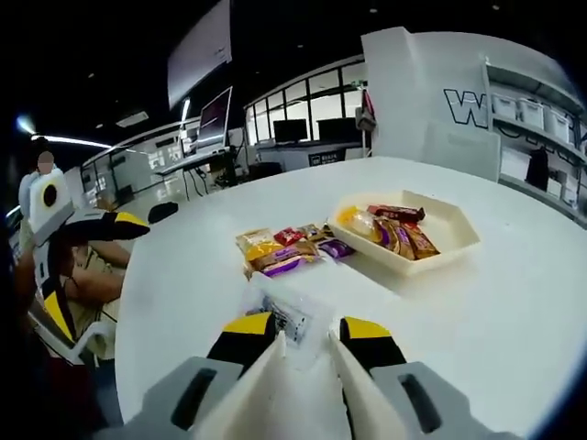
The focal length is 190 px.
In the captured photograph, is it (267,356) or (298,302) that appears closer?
(267,356)

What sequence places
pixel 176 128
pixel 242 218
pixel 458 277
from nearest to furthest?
pixel 458 277 → pixel 242 218 → pixel 176 128

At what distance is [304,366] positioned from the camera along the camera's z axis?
4.37 inches

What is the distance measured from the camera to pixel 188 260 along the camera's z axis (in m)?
0.24

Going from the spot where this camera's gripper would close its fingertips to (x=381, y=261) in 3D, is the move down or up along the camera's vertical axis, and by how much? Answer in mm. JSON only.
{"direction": "up", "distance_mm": 23}

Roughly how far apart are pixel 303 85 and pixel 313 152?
9.598ft

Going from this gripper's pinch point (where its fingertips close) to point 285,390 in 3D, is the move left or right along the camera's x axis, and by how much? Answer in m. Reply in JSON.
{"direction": "left", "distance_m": 0.023}

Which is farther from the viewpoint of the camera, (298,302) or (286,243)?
(286,243)

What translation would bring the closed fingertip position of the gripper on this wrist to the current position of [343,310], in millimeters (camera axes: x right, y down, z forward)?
(23, 14, 27)

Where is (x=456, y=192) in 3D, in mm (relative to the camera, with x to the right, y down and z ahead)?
(426, -106, 410)

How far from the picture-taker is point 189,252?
0.852ft

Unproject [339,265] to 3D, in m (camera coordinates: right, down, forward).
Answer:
(0.040, 0.039, 0.209)

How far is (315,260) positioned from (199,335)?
14.8 centimetres

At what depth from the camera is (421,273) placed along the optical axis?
178 millimetres

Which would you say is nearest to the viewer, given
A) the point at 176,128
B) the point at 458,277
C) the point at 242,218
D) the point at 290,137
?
the point at 458,277

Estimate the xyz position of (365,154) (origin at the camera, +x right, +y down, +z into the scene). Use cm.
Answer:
(85.7, -105.4, 245.8)

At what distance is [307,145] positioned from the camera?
231.4cm

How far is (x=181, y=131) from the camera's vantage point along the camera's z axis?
179.75 inches

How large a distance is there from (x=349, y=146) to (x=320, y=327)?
257.0 cm

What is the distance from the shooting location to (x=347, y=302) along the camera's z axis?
161 mm

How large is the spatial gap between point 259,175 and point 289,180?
2.11m

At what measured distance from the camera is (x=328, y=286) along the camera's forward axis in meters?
0.18

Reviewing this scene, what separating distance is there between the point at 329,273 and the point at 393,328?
90 mm

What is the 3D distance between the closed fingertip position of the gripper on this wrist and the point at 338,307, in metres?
0.04

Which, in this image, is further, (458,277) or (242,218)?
(242,218)

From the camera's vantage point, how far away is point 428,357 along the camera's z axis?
0.317 feet

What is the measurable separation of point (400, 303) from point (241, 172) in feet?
15.28
